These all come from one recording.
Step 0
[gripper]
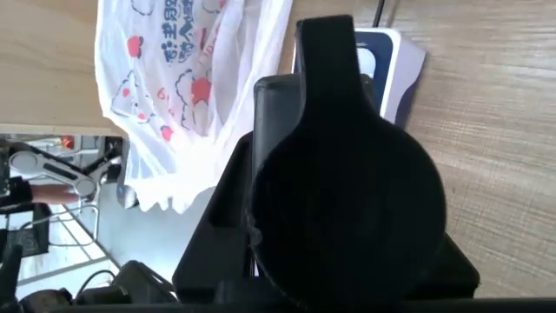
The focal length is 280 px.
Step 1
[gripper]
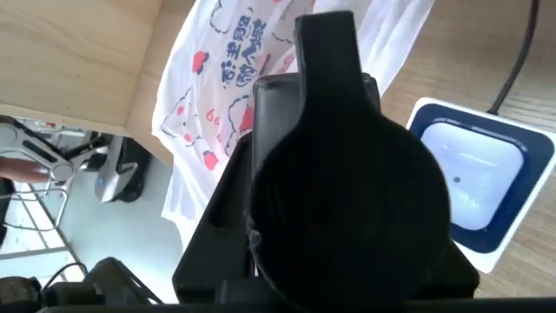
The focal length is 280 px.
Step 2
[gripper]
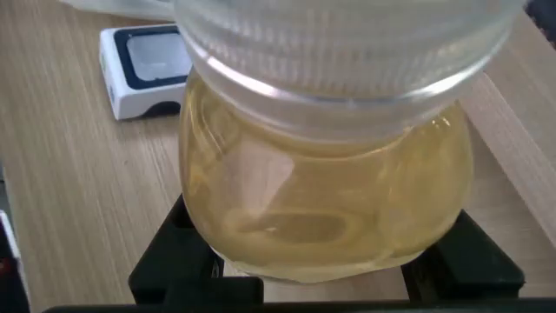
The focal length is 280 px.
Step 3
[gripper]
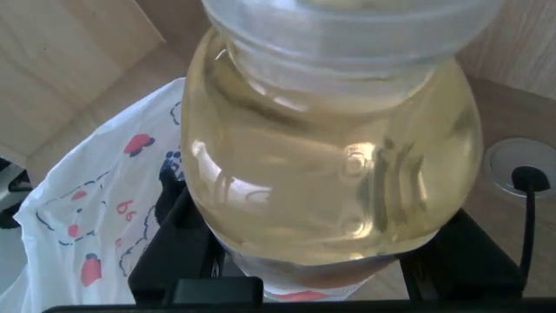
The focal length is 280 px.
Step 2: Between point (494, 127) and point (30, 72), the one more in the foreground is point (494, 127).
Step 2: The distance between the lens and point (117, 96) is 31.3 cm.
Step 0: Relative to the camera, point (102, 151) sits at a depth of 176.9 cm.
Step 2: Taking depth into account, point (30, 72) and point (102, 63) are 7.7 cm apart.
